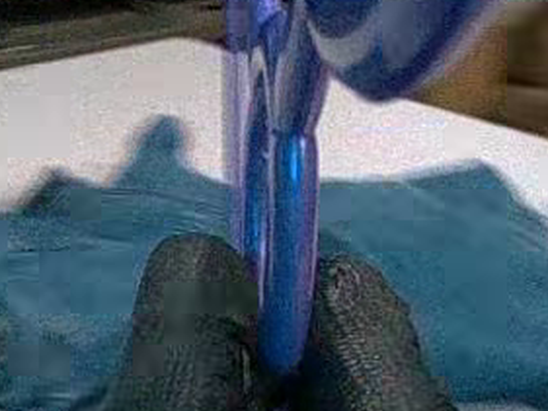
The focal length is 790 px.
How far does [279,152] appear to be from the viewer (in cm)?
7.5

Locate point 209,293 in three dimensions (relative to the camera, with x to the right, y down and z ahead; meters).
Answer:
(-0.006, 0.009, 0.076)

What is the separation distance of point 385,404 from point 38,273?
0.304m

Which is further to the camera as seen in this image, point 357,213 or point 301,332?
point 357,213

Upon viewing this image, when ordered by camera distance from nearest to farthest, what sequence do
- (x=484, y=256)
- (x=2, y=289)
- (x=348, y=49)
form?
(x=348, y=49) → (x=2, y=289) → (x=484, y=256)

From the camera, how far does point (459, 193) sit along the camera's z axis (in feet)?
1.682

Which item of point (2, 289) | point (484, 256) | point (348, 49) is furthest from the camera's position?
point (484, 256)

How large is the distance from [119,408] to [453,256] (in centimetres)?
38.4

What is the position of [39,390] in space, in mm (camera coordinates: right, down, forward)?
(-99, 78, 326)

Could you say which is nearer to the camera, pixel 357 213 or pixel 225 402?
pixel 225 402

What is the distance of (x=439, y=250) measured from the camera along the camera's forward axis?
0.439 m

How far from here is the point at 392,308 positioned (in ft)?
0.261

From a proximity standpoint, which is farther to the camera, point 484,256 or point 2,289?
point 484,256

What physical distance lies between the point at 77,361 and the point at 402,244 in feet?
0.642

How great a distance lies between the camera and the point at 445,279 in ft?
1.348

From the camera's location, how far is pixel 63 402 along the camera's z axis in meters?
0.328

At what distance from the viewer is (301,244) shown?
7.4 centimetres

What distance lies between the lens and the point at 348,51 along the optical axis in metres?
0.061

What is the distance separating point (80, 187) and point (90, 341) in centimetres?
14.2

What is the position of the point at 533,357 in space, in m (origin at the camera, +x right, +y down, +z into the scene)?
(0.115, 0.068, 0.365)

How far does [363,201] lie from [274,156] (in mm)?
412

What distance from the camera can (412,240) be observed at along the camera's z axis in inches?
17.59
